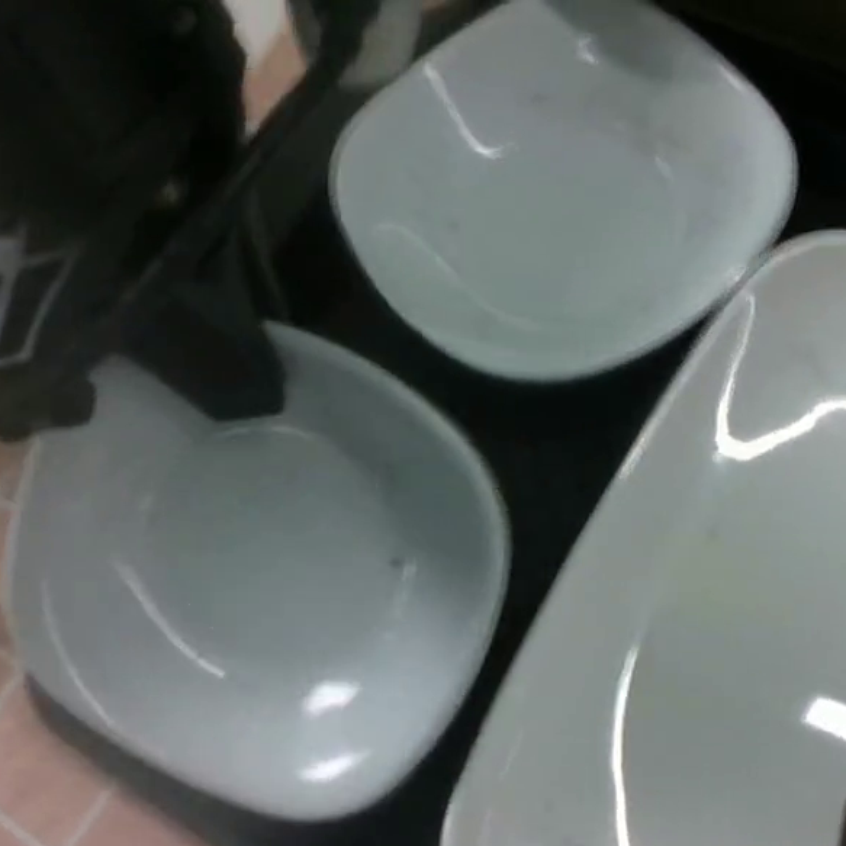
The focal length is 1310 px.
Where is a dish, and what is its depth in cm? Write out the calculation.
Position in the image: (257, 582)
Endpoints: (148, 759), (362, 360)
Apparent size = √((362 − 148)² + (759 − 360)²) = 453 px
Actual size ≈ 13.0 cm
Distance from the camera = focal length × actual size ÷ apparent size = 1310 × 13.0 ÷ 453 = 37.6 cm
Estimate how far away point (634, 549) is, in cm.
38.1
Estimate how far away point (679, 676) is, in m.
0.368
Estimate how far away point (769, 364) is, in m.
0.390
